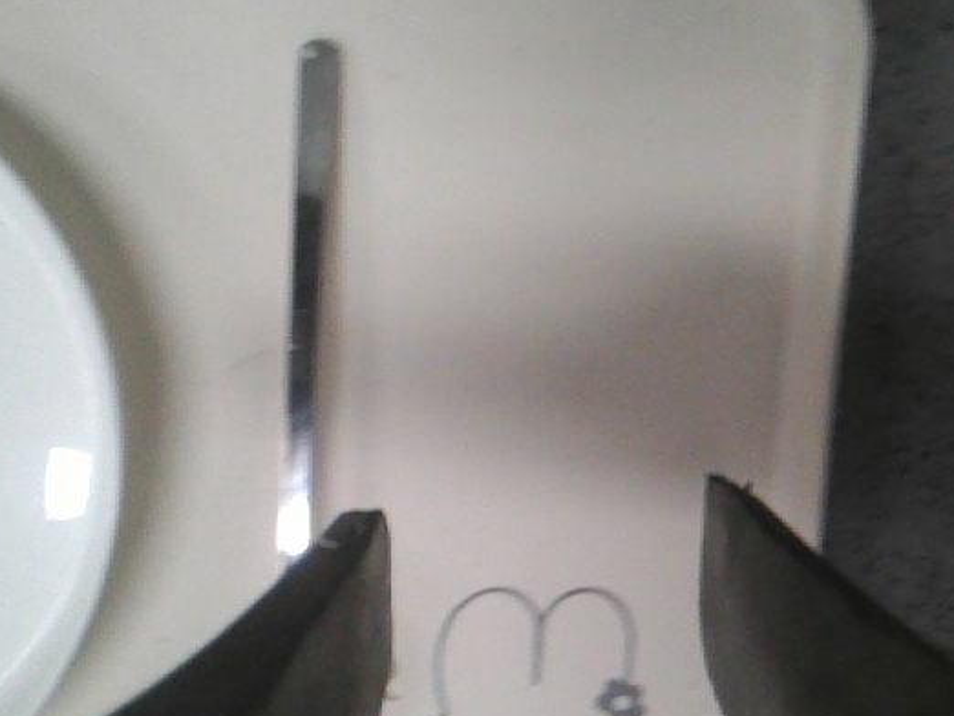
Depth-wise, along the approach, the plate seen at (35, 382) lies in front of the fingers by 9.6 centimetres.
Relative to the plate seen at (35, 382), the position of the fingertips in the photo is lower.
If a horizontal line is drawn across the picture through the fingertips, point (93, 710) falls below it.
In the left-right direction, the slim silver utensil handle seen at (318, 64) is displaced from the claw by 5.4 centimetres left.
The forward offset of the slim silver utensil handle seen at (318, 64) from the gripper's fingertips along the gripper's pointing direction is 11.9 centimetres.
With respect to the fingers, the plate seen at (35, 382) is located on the left.
